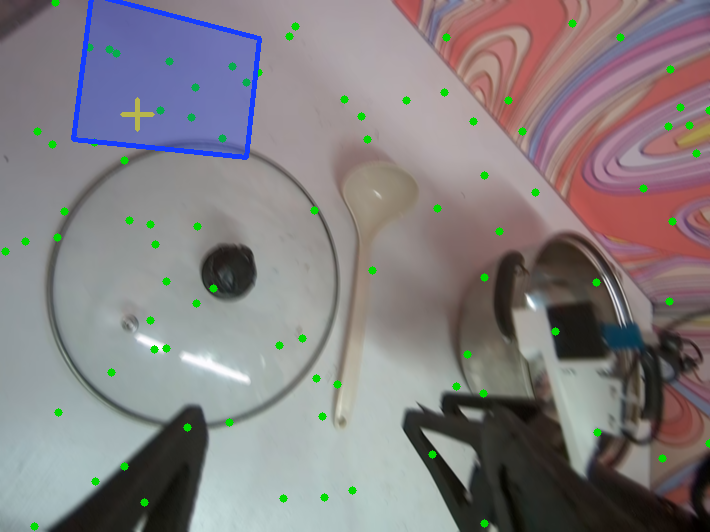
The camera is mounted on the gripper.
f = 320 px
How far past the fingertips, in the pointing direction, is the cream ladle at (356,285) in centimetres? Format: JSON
{"result_cm": 25.3}

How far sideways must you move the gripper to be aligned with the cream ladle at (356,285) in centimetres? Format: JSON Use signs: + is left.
{"left_cm": -1.3}

